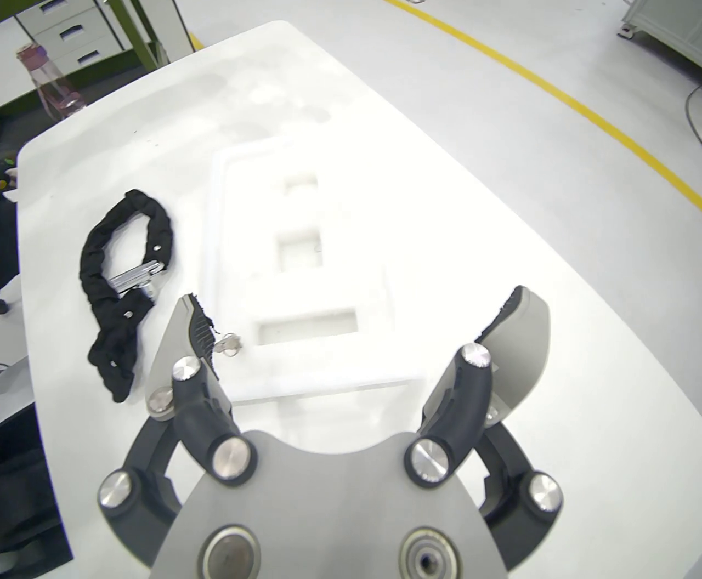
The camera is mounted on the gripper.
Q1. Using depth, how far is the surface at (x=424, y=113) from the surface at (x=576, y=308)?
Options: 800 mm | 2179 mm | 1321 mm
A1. 1321 mm

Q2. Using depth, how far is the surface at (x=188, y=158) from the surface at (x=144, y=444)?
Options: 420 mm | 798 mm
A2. 420 mm

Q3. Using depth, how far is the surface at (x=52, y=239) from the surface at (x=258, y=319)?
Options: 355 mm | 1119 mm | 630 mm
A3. 355 mm

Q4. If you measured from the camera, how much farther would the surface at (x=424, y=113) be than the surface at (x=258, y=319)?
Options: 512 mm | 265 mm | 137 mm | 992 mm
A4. 992 mm

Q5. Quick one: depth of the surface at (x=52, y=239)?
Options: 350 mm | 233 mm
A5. 350 mm

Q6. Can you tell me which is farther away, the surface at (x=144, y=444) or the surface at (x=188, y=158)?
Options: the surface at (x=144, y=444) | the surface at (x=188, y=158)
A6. the surface at (x=188, y=158)

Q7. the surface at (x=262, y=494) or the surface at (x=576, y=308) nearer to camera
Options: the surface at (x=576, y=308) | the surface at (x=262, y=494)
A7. the surface at (x=262, y=494)

